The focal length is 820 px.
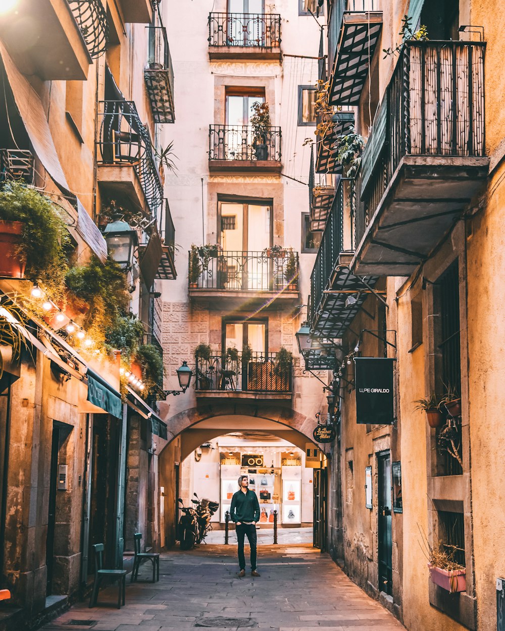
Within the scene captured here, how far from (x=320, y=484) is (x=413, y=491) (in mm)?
15298

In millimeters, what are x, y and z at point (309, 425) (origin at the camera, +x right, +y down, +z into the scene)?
(1622, 3135, 23500)

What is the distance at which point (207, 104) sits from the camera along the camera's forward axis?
2459 cm

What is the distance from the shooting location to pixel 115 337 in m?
13.9

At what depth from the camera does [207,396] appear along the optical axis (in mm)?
23062

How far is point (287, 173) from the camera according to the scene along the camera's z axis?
24156 mm

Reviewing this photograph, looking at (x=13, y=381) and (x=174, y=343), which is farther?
(x=174, y=343)

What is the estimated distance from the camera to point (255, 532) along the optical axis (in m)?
15.8

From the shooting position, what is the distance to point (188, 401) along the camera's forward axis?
23.3 meters

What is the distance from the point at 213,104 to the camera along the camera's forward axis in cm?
2461

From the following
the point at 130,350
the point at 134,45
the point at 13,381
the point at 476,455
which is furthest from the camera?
the point at 134,45

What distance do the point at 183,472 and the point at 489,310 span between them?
3109 cm

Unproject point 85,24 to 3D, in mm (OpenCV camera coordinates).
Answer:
(-2359, -4102, 11602)

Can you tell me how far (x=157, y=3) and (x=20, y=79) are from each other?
9379 mm

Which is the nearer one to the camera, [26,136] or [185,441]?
[26,136]

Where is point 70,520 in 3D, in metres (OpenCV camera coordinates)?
(-2.57, 2.89, 11.63)

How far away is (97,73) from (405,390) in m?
7.53

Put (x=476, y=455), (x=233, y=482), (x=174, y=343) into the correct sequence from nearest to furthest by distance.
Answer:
(x=476, y=455) < (x=174, y=343) < (x=233, y=482)

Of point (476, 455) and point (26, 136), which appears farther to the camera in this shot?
point (26, 136)

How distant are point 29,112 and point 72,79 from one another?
1.28 m

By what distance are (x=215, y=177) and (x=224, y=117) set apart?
6.41 ft

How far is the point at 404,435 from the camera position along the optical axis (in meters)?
11.1

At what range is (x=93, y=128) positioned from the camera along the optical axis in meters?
13.9
